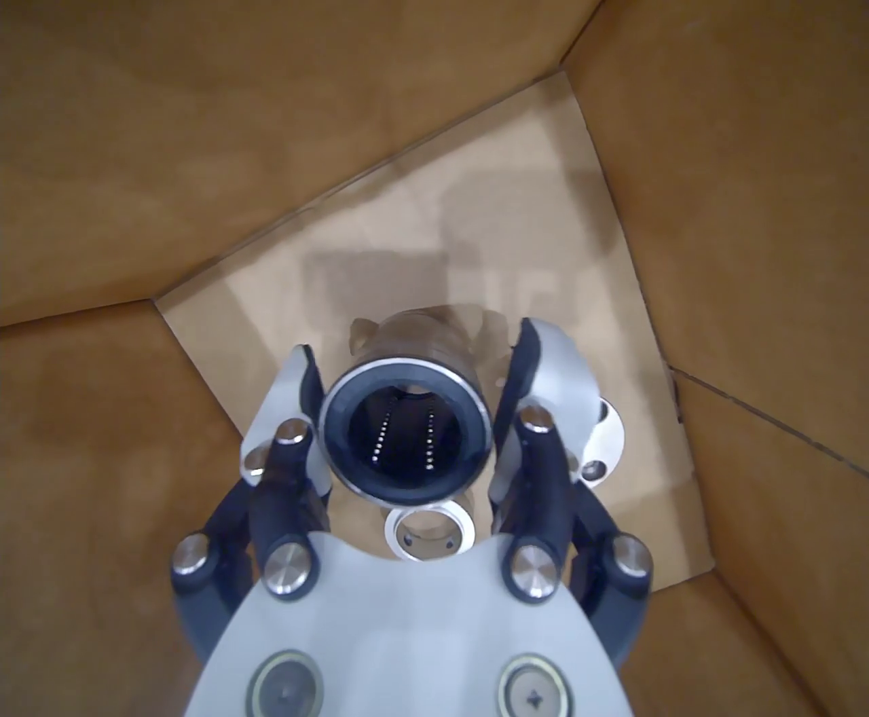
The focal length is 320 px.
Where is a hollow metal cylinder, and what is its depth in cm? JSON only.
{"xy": [390, 426], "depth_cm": 12.0}
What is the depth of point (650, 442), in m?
0.165
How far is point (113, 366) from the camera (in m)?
0.129
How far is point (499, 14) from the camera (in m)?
0.075
